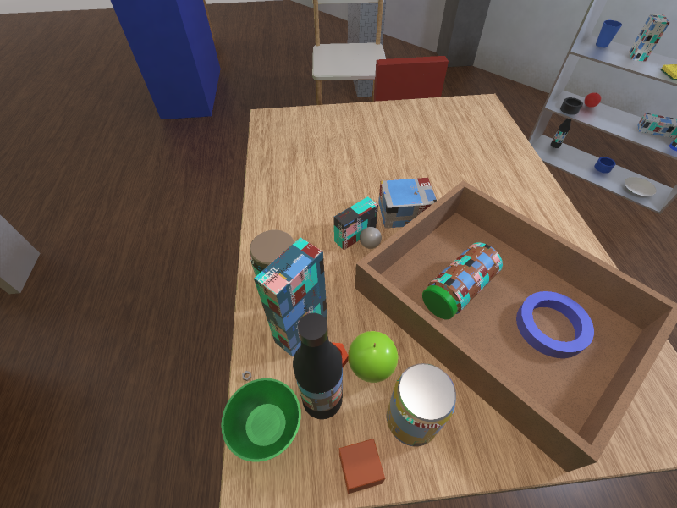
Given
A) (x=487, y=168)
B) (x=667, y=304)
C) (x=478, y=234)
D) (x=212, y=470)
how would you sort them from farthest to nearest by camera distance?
(x=212, y=470), (x=487, y=168), (x=478, y=234), (x=667, y=304)

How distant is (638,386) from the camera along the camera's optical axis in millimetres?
490

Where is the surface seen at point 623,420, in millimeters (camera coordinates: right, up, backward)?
(408, -238, -535)

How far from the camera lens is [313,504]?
47.6 cm

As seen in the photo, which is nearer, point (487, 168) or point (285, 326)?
point (285, 326)

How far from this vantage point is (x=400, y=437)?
50.0cm

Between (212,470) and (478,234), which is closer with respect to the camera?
(478,234)

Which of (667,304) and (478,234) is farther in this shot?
(478,234)

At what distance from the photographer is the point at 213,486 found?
1279 millimetres

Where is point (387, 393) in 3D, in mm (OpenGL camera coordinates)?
(73, -209, -562)

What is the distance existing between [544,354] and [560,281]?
6.25 inches

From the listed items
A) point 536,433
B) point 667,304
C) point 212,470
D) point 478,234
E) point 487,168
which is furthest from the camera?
point 212,470

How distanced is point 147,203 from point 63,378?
39.88 inches

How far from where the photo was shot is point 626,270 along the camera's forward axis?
5.974 feet

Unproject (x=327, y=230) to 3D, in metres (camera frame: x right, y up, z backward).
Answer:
(-0.022, 0.048, -0.765)

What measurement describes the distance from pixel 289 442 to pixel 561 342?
435 millimetres

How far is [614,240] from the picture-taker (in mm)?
1941

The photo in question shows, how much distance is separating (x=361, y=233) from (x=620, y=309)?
459mm

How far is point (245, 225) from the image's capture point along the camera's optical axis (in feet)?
2.546

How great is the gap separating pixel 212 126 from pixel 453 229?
232.1cm

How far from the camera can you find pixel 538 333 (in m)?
0.591

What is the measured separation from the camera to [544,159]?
2.339m

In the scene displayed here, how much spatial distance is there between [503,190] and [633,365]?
0.431 meters
